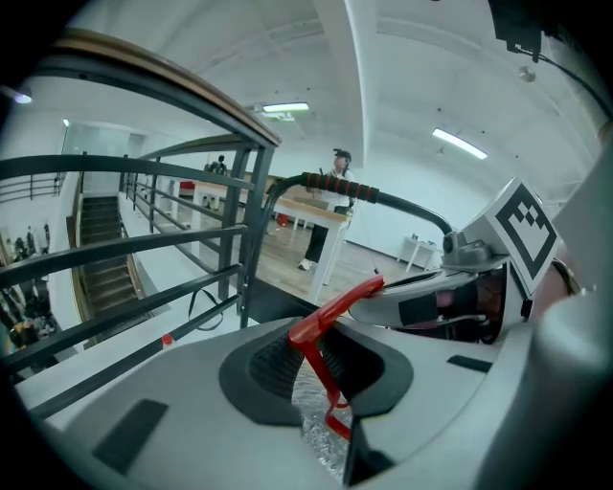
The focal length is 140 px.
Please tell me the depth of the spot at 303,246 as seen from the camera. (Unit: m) The camera is 2.719 metres from the spot at 303,246.
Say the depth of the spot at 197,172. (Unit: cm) It's about 31.4 centimetres away.
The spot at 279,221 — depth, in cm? 381.8 centimetres, roughly.
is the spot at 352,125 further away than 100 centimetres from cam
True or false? true
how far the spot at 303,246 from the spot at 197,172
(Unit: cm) My estimate is 242.0 centimetres.
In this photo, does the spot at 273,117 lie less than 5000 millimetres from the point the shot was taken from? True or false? true
